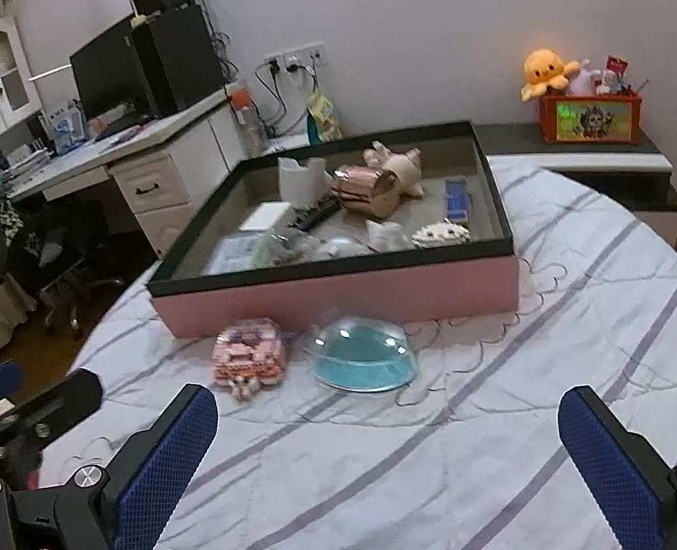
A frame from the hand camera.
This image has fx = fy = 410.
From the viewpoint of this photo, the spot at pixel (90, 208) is 1789 mm away.
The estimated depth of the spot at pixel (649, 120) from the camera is 1079 mm.
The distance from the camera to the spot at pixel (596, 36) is 985 mm.
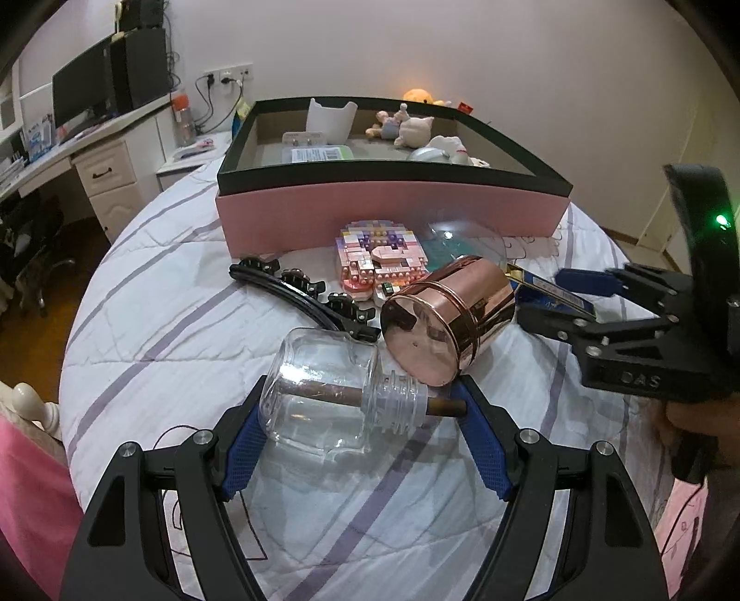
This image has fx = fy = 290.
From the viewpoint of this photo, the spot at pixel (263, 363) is 125 mm away.
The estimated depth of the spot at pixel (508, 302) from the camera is 116 mm.
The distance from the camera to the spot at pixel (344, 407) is 88 mm.
